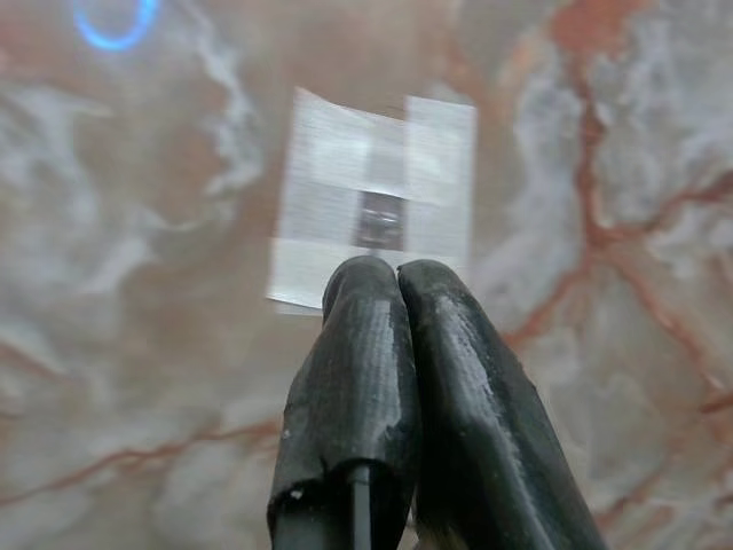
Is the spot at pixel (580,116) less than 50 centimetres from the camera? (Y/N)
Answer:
Y.
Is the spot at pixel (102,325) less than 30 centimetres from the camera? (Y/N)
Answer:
Y.
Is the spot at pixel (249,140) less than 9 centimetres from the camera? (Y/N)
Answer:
N.
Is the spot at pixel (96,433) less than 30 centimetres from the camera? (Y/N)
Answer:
Y.
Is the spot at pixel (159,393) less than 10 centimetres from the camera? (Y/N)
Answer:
N.
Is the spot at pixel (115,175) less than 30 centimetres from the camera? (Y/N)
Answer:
Y.
